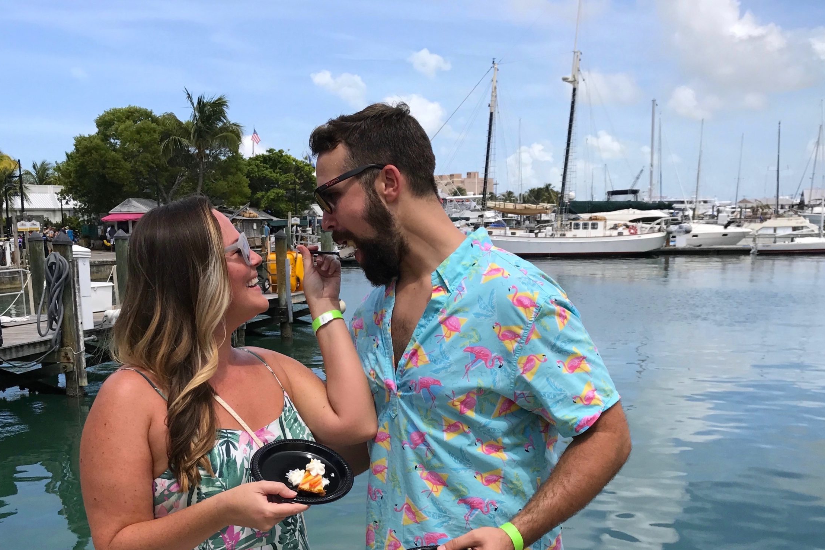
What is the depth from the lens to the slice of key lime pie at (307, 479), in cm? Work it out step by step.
Edge pixels: (287, 480), (329, 480)
Physical size across the view ≈ 10.3 cm
Size in pixels = 329 - 287 = 42 px
Focal length ≈ 740 px
Depth = focal length * physical size / size in pixels = 740 * 10.3 / 42 = 181.5 cm
